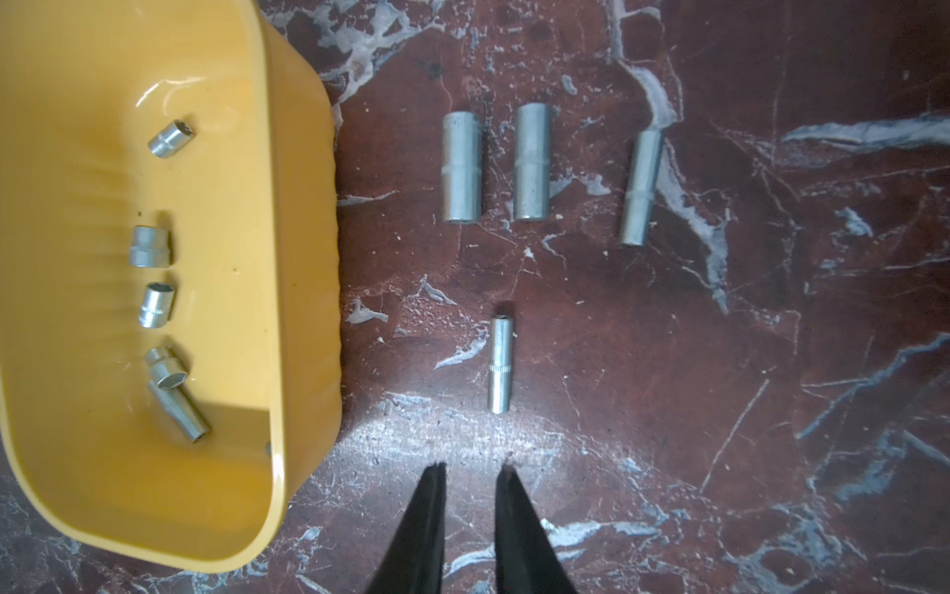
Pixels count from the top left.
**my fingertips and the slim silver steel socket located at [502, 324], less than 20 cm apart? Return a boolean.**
True

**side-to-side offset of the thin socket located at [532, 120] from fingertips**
2.8 cm to the right

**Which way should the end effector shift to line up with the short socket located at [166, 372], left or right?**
Left

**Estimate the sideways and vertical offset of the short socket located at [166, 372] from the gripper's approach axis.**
18.9 cm to the left / 4.6 cm down

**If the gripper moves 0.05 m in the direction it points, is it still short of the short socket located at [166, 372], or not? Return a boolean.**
True

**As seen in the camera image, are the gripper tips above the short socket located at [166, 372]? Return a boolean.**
False

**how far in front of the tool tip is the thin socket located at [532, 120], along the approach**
Roughly 10.6 cm

